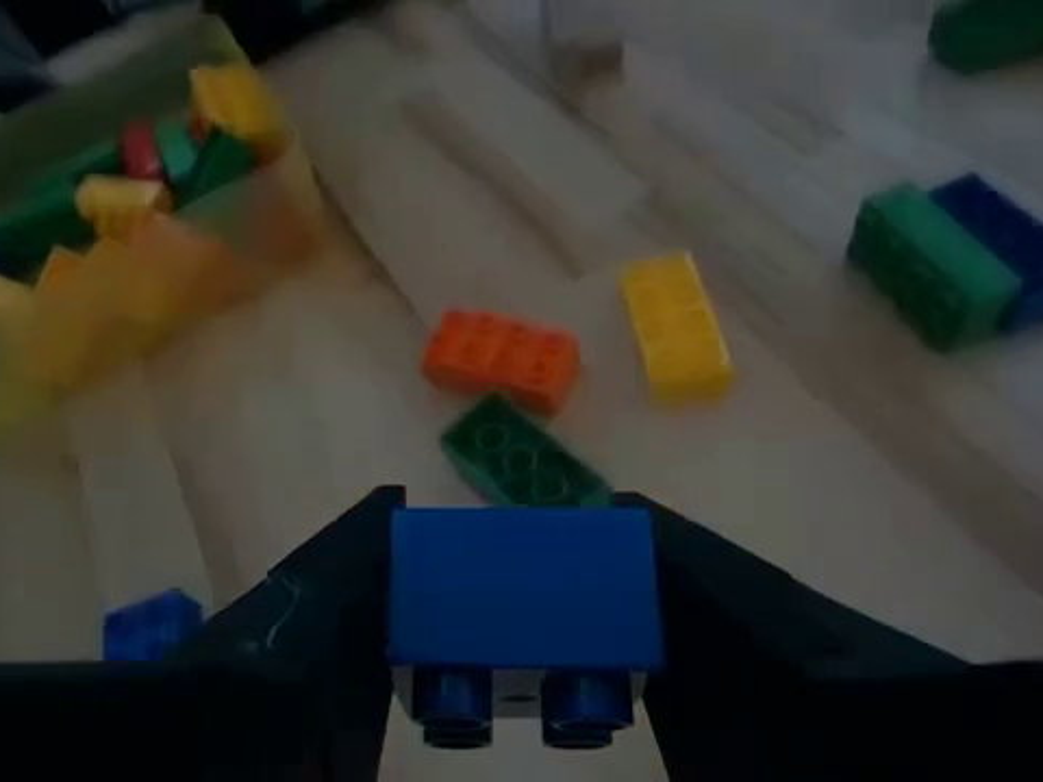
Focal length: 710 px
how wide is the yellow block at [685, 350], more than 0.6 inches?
yes
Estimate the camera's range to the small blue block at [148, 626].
around 10.6 inches
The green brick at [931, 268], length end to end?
around 2.7 inches
